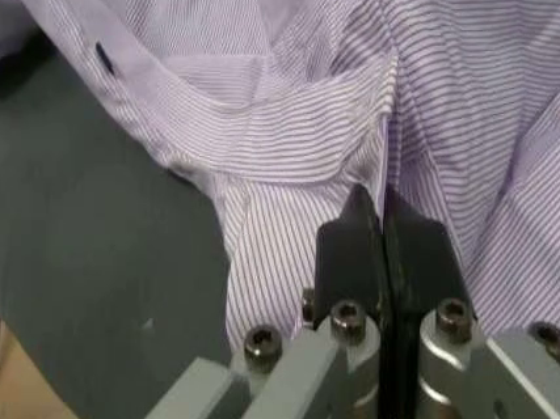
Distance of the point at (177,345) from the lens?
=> 0.245 meters
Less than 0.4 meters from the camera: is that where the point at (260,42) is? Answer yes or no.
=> Yes
